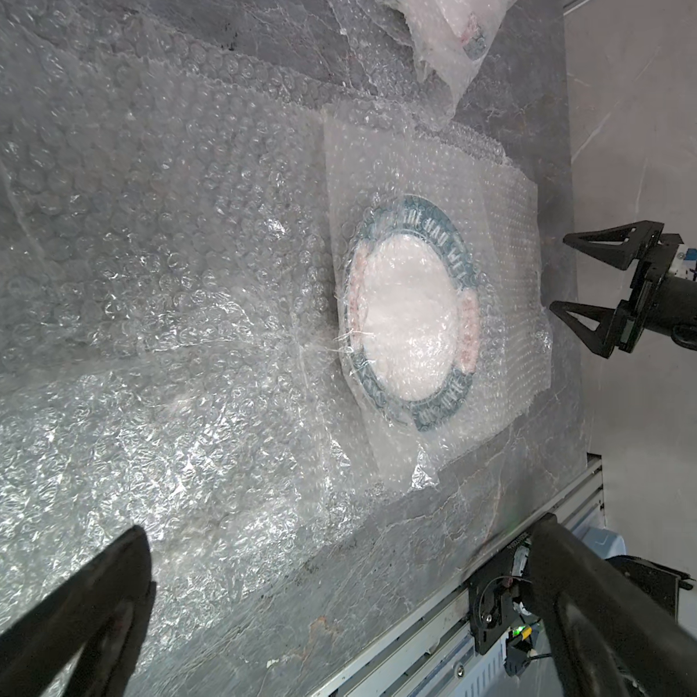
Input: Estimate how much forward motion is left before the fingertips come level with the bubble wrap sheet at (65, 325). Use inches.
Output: Roughly 3.8 in.
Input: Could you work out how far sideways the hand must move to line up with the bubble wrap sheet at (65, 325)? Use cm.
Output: Approximately 12.6 cm left.
